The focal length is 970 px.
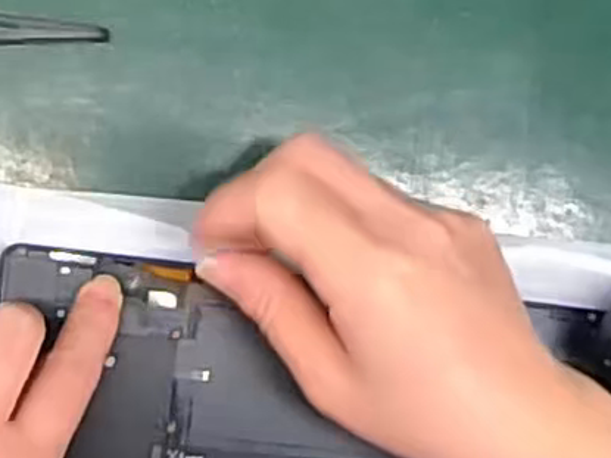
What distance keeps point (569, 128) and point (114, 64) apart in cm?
16.3

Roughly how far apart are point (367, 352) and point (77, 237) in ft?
0.356

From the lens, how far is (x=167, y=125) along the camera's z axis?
32.5cm

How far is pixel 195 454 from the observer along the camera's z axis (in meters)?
0.327

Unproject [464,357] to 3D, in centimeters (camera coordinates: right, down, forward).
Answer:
(4.4, 3.7, 27.4)

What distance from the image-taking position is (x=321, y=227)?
0.872 feet

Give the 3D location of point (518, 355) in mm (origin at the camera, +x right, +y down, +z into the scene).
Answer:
(62, 38, 288)

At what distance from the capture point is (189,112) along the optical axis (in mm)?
327

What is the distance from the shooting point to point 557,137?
1.171ft

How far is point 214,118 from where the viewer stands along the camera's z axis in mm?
329

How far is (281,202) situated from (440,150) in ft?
0.316

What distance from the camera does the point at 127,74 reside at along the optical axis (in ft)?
1.055

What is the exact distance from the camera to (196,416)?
32.8cm

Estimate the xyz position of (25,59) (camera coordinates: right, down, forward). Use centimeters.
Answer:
(-9.2, -5.5, 31.6)

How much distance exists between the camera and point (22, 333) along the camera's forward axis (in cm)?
27.3
